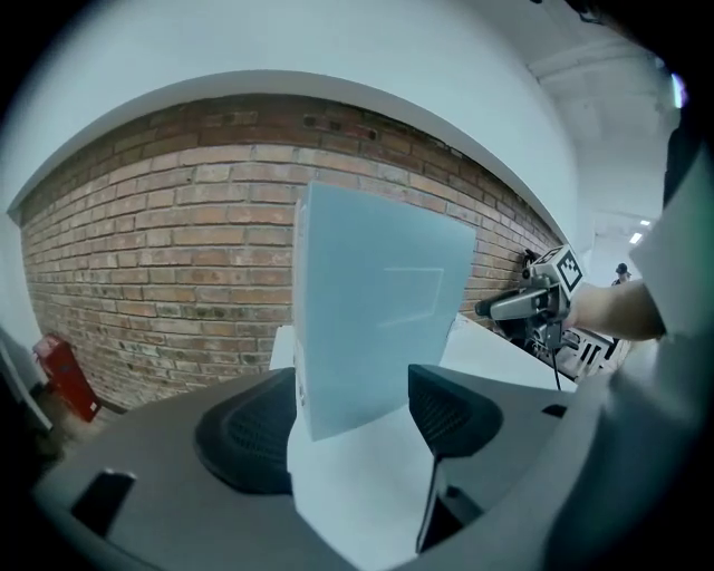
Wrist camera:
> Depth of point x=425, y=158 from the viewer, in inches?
Around 19 in
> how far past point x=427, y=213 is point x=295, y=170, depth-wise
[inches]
Around 10 in
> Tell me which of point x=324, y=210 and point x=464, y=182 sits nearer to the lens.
Point x=324, y=210
